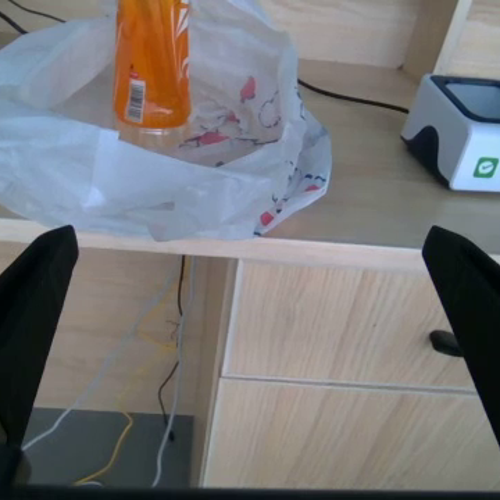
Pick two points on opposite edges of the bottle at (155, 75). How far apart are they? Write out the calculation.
Actual size ≈ 6.0 cm
Edge pixels: (115, 75), (188, 75)
Size in the image = 188 − 115 = 73 px
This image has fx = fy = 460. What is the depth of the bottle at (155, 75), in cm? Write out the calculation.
Distance = focal length × actual size / size in the image = 460 × 6.0 / 73 = 37.8 cm
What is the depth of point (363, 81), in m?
0.634
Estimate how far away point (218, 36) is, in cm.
44.7
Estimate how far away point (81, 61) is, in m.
0.376
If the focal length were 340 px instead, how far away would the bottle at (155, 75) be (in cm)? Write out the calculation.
Distance = focal length × actual size / size in the image = 340 × 6.0 / 73 = 27.9 cm
